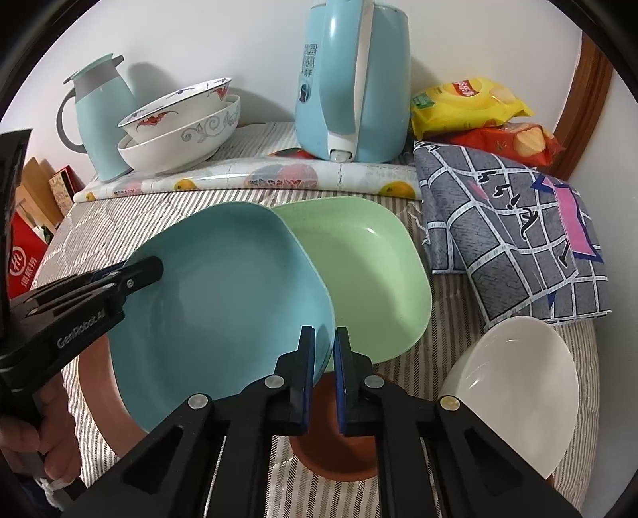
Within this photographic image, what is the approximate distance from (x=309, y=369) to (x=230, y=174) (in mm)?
234

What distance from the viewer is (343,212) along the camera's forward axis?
0.213 m

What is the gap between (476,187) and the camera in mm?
185

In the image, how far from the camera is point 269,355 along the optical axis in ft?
0.459

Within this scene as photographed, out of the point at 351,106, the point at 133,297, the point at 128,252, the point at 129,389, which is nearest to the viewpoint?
the point at 129,389

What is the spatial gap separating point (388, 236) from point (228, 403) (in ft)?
0.575

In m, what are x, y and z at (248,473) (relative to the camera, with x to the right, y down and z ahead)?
(-0.017, 0.046, 0.040)

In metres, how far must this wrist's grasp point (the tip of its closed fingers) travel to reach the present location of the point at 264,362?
0.042

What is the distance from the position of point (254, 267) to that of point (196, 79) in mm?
398

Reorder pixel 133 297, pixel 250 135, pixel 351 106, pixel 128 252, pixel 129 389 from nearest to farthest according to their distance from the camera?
pixel 129 389 → pixel 133 297 → pixel 351 106 → pixel 128 252 → pixel 250 135

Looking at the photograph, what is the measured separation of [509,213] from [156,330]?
0.319m

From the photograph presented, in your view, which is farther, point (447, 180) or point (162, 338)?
point (447, 180)

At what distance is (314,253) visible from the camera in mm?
214

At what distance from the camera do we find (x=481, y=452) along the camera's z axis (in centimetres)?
4.5

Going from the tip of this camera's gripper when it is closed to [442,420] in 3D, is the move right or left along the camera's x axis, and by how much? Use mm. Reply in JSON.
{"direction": "right", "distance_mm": 34}

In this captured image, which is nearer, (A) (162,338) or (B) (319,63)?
(A) (162,338)

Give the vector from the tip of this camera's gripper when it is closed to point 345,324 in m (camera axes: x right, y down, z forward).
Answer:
(0.015, 0.003, 0.052)

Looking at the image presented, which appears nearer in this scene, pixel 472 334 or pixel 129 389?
pixel 129 389

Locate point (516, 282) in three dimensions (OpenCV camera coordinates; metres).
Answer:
(0.130, 0.007, 0.128)

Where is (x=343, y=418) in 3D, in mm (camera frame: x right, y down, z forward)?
(6, 46, 66)

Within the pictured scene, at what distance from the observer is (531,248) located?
0.568ft

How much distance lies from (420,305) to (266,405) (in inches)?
5.16

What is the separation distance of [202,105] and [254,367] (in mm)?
295

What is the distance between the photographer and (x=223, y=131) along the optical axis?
0.848 ft

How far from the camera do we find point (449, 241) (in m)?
0.192

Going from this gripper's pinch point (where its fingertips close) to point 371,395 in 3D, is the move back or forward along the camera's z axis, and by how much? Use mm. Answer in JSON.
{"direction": "back", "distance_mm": 57}

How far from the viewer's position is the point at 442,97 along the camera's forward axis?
239 mm
